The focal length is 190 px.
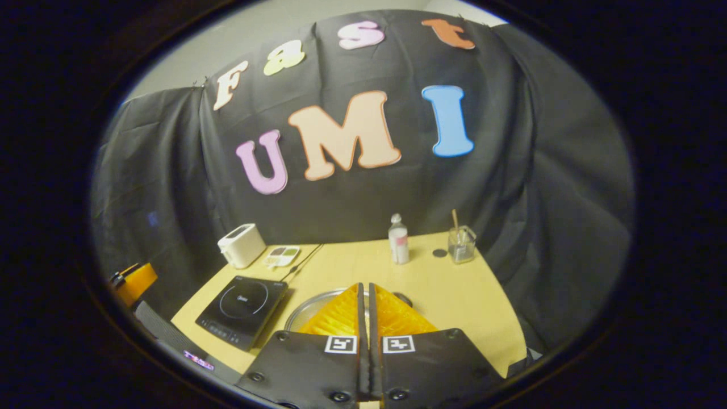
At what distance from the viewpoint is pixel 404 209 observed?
2.336ft

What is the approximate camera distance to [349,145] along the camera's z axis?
628 mm

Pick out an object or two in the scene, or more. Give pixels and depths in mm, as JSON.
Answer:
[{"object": "cooktop", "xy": [241, 308], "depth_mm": 371}]

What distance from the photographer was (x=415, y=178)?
0.656 meters

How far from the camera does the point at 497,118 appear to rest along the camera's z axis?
0.497m

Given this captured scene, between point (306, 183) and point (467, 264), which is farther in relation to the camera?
point (306, 183)

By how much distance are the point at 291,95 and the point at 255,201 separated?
0.551 meters

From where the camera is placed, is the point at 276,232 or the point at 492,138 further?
the point at 276,232

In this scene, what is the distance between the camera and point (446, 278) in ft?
1.528

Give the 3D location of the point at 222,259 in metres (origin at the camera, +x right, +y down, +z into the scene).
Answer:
(-0.772, 0.313, 0.728)

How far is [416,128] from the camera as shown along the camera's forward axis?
57.5 cm

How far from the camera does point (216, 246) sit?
70.5 cm

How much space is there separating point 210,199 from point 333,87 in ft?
2.576

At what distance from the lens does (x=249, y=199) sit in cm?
71.8

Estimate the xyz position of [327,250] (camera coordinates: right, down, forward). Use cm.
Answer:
(-16.1, 20.2, 75.8)

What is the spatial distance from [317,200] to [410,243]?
425 millimetres

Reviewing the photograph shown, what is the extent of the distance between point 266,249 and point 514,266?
1332 millimetres
